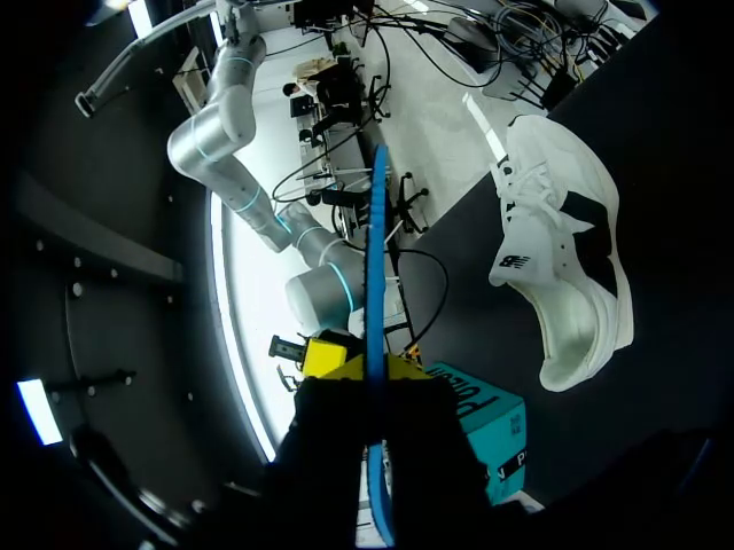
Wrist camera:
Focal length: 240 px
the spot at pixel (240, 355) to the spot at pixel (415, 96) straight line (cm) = 380
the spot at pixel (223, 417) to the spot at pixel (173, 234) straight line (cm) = 280
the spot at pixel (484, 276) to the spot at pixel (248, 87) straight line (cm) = 63
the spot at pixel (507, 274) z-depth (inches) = 6
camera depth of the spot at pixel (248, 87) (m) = 0.36
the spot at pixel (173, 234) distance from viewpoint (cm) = 273
